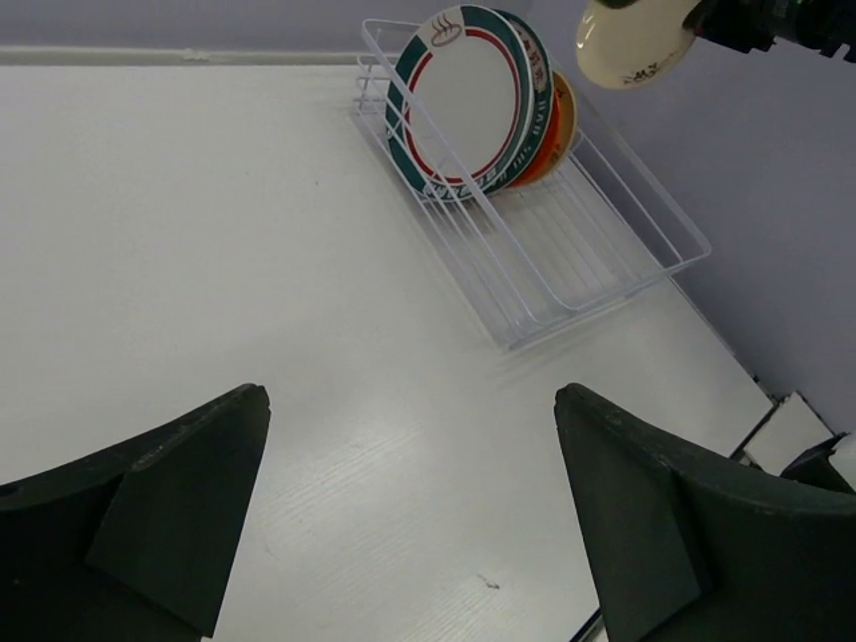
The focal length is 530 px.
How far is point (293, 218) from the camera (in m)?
0.53
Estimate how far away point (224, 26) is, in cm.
62.0
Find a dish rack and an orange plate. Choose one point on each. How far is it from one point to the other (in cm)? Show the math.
Dish rack: at (545, 254), depth ≈ 67.9 cm
Orange plate: at (551, 154), depth ≈ 62.7 cm
Offset in the image plane ≈ 11.3 cm
Depth offset = 67.9 − 62.7 = 5.2 cm
Total distance = √(offset in the image plane² + depth offset²) = √(11.3² + 5.2²) = 12.4 cm
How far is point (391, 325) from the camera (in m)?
0.51
